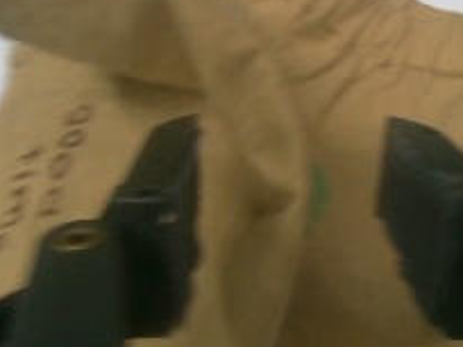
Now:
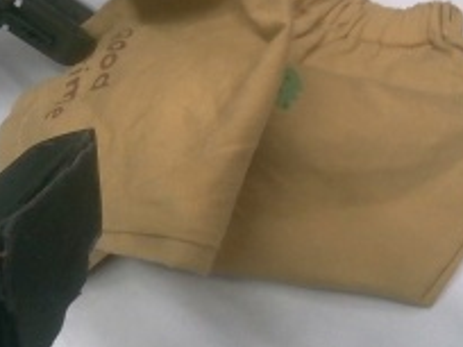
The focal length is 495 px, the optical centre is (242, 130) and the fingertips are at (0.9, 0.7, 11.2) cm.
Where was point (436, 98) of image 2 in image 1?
out of view
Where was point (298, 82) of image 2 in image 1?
[323, 188]
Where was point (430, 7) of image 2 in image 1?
out of view
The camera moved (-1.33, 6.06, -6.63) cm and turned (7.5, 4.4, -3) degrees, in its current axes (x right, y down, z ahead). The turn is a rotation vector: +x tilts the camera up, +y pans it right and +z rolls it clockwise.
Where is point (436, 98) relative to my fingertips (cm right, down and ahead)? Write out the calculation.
In image 1: out of view, so can't triangulate
Depth by eye ≈ 23.6 cm
Right of the camera = (x - centre x) × depth / focal length = (436 - 242) × 23.6 / 495 = 9.2 cm
Down from the camera = (y - centre y) × depth / focal length = (98 - 130) × 23.6 / 495 = -1.5 cm
From the fingertips = (right, down, depth) - fingertips = (9.2, -1.5, 23.6) - (0.9, 0.7, 11.2) = (8.3, -2.2, 12.4) cm
Between the fingers? no
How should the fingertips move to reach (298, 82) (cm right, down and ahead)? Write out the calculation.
In image 1: (323, 188)
Lens distortion: small
Without the rotation = (323, 188) rotated by (-7.5, -4.4, 3) degrees = (281, 257)
Parallax in y = 257 - 82 = 175 px
Pixels from centre = 257 - 130 = 127 px
Depth = (focal length × move down - pixels from centre × move ahead) / parallax = (495 × 6.06 - 127 × (-6.63)) / 175 = (2999.7 - (-842.01)) / 175 = 3841.71 / 175 = 22.0 cm
Right of the camera = (x - centre x) × depth / focal length = (298 - 242) × 22.0 / 495 = 2.5 cm
Down from the camera = (y - centre y) × depth / focal length = (82 - 130) × 22.0 / 495 = -2.1 cm
From the fingertips = (right, down, depth) - fingertips = (2.5, -2.1, 22.0) - (0.9, 0.7, 11.2) = (1.6, -2.8, 10.8) cm
Between the fingers? no
